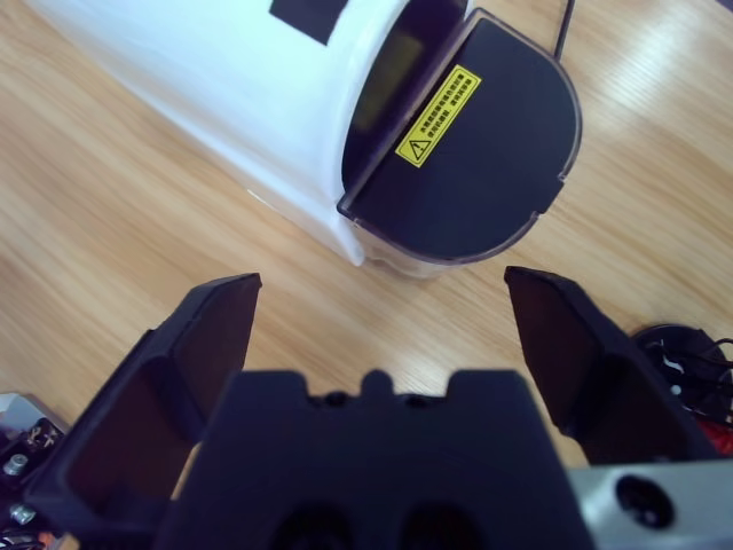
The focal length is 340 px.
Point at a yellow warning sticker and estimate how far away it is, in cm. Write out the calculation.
Position in the image: (439, 115)
Edges: (406, 160), (469, 72)
Size in the image = √((469 - 406)² + (160 - 72)²) = 108 px
Physical size ≈ 4.5 cm
Depth = focal length · physical size / size in the image = 340 · 4.5 / 108 = 14.2 cm
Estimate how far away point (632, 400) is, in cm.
7.3
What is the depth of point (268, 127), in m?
0.12
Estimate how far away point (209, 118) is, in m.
0.14
